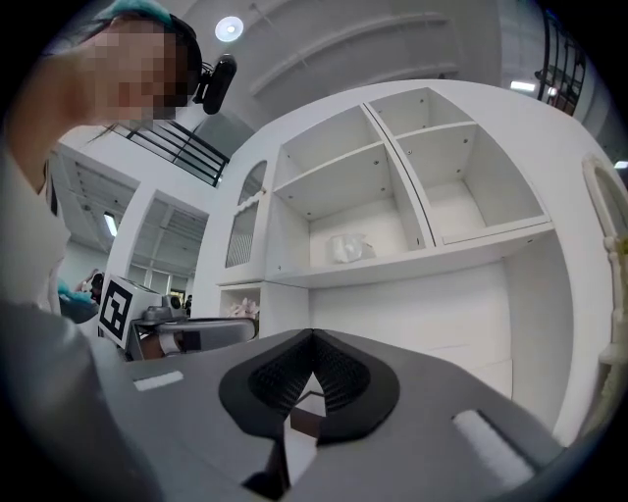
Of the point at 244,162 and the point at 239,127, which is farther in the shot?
the point at 239,127

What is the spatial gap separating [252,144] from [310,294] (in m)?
2.328

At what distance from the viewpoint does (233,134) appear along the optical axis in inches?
101.72

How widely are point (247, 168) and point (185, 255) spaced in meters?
3.696

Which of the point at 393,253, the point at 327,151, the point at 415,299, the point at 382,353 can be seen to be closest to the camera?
the point at 382,353

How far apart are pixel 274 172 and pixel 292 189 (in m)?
0.132

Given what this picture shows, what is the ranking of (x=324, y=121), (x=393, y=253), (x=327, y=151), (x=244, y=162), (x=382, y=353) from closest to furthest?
(x=382, y=353)
(x=393, y=253)
(x=324, y=121)
(x=327, y=151)
(x=244, y=162)

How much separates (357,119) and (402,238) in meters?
0.538

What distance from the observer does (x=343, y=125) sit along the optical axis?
0.532 meters

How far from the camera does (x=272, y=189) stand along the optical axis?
0.508 m

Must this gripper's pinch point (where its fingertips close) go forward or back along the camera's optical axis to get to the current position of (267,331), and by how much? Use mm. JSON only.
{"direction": "forward", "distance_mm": 259}

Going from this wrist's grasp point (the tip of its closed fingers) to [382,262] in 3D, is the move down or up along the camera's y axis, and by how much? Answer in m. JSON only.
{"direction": "up", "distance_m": 0.032}

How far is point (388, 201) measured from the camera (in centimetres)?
52.8

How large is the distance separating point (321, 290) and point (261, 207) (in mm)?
382

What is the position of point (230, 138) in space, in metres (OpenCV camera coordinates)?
(-1.927, -2.561, 2.624)

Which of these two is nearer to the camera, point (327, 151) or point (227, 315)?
point (227, 315)

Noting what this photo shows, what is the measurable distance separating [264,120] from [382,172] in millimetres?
4155

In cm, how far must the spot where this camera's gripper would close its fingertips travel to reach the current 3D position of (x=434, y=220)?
27.9

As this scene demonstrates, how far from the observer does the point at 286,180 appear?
0.596m

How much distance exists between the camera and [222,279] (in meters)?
0.507

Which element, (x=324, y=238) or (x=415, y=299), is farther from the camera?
(x=324, y=238)

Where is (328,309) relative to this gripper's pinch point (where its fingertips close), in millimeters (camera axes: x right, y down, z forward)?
(57, 165, 421)

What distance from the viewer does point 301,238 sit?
0.617 metres

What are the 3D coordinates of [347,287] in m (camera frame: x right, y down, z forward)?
(0.118, 0.132, 0.513)

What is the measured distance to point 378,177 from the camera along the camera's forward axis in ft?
1.465

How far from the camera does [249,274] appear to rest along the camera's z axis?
42.2 centimetres

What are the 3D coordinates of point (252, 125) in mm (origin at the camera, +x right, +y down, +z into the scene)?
(-1386, -2821, 2575)
